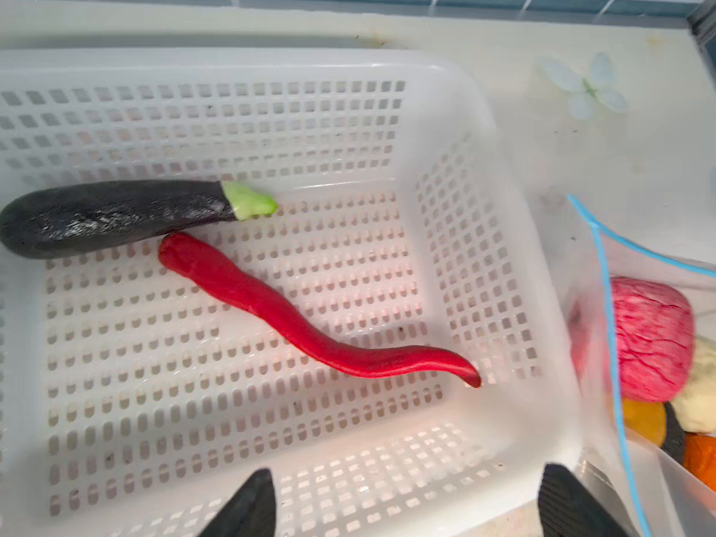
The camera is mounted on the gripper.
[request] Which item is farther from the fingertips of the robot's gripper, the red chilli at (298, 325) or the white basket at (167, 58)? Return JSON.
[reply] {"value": "white basket"}
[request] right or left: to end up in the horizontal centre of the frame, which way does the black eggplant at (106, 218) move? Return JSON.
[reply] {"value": "right"}
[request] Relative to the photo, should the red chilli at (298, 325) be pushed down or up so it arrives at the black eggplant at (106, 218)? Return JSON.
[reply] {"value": "up"}
